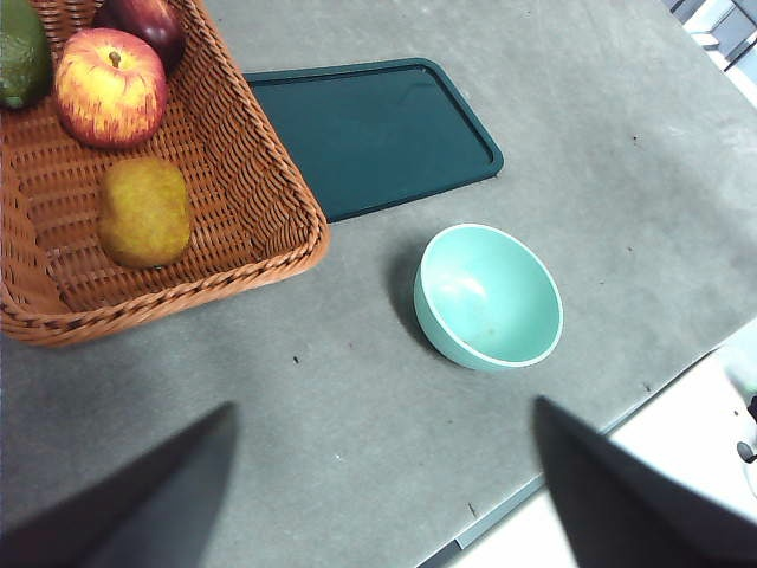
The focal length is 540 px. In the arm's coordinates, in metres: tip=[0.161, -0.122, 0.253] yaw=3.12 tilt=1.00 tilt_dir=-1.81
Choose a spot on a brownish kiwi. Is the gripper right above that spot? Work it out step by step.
Brownish kiwi: pixel (144, 213)
Where the gripper would land: (256, 563)
Gap right in the picture ≈ -0.099 m
Gap up in the picture ≈ 0.174 m
Picture right, in the arm's axes = (cos(yaw), sin(yaw)) = (cos(3.12), sin(3.12)) = (-1.000, 0.022)
Picture up, in the arm's axes = (-sin(yaw), cos(yaw)) = (-0.022, -1.000)
Move = gap right · picture right + gap up · picture up = -0.099 · (-1.000, 0.022) + 0.174 · (-0.022, -1.000) = (0.095, -0.176) m
Goal = tip + move = (0.161, -0.122) + (0.095, -0.176) = (0.256, -0.298) m
Length of the move = √(0.095² + (-0.176)²) = 0.200 m
Lined up (within 0.02 m)? 0.200 ≥ 0.02, so no
